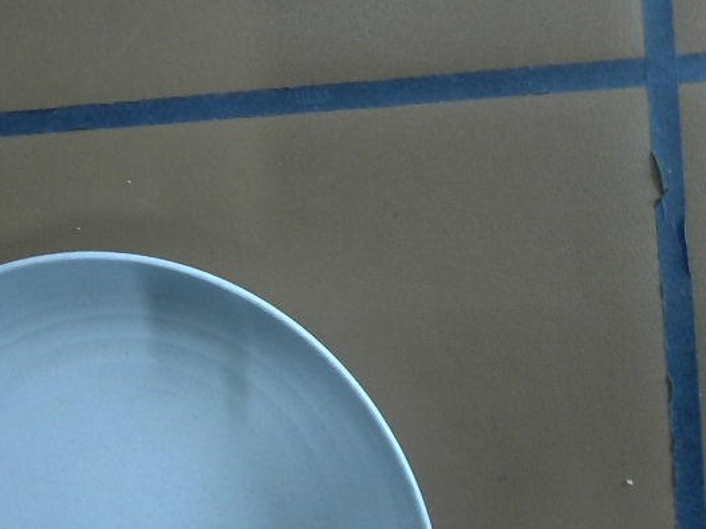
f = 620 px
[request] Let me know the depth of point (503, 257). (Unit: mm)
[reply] about 221 millimeters
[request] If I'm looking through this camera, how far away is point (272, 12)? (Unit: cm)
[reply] about 22.6 centimeters
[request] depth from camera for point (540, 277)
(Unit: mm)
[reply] about 221 millimeters
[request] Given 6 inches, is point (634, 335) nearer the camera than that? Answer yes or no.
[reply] no
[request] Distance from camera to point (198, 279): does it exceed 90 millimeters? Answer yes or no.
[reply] yes
